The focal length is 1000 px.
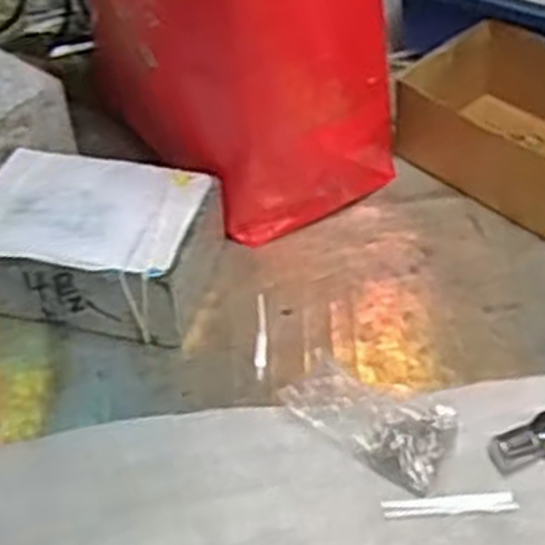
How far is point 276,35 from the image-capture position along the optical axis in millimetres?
578

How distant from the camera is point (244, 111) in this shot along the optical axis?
0.621 metres

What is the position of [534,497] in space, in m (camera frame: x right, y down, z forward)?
(0.140, 0.120, 0.526)

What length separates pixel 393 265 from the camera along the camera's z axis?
0.660 meters

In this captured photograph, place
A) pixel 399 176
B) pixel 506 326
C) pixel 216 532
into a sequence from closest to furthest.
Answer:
pixel 216 532 < pixel 506 326 < pixel 399 176

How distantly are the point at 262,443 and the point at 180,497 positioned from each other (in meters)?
0.054

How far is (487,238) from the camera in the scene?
2.225 ft

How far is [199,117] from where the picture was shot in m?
0.641

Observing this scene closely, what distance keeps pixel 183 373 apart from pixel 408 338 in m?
0.139

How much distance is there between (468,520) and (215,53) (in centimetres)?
29.8

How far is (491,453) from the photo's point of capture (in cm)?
54.8

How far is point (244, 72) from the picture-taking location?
59.4 cm

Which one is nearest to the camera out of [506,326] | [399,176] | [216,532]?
[216,532]

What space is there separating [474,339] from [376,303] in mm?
67

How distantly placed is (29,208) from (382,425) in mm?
257

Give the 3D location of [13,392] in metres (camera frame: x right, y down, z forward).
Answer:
(-0.152, 0.071, 0.606)

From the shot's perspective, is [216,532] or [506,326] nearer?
[216,532]

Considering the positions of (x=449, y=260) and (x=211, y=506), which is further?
(x=449, y=260)

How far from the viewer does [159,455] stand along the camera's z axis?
0.559 meters

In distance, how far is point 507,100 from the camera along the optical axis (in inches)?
30.35

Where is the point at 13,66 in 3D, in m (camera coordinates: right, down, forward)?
(-0.178, -0.142, 0.709)

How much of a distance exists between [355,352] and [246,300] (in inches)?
3.51

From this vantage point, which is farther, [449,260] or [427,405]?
[449,260]
